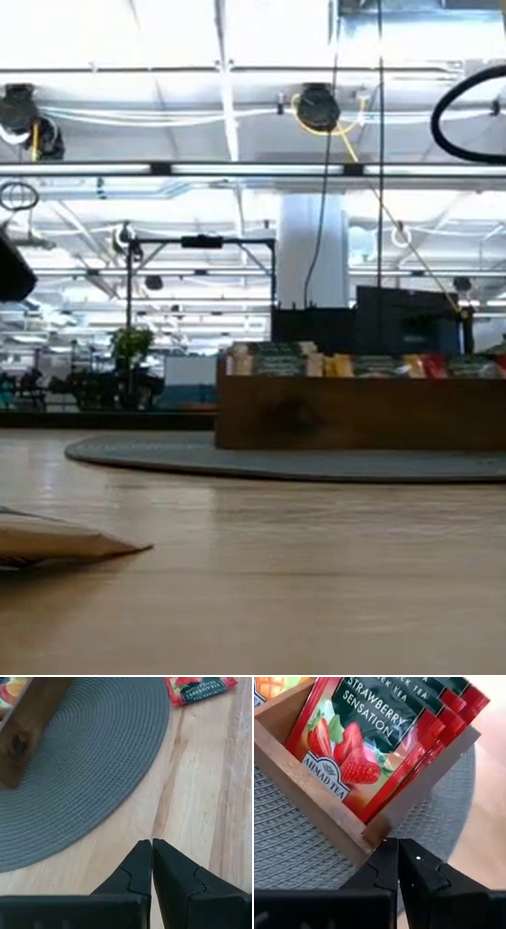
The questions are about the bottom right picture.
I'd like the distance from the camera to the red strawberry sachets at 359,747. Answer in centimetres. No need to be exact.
Depth: 12 cm.

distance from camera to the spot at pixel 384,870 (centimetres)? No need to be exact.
That's 7 cm.

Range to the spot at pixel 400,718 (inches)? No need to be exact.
Depth: 4 in.

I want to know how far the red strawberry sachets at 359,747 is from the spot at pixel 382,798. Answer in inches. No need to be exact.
Around 1 in, point to point.

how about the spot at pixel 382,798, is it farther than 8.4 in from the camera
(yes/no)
no

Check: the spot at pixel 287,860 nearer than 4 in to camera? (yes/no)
no

